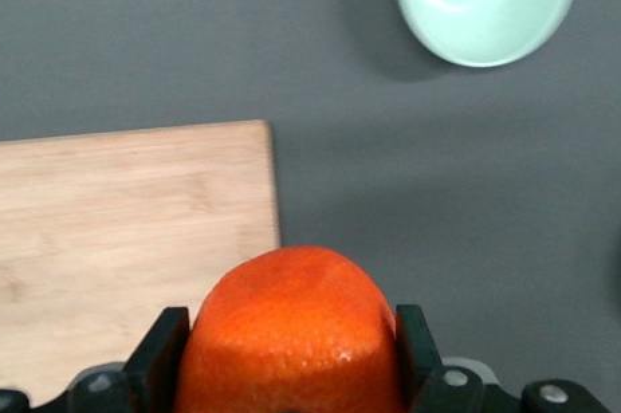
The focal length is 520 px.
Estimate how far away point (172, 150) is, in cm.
40.7
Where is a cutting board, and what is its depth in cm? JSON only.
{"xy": [43, 252], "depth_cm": 41.1}
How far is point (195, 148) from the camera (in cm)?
40.9
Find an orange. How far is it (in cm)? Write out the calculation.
Pixel: (290, 366)
Edges: (183, 358), (396, 358)
Apparent span = 396 − 183 = 213 px
Real span ≈ 5.7 cm
Distance = focal length × real span ÷ apparent span = 520 × 5.7 ÷ 213 = 13.9 cm
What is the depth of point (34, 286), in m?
0.42
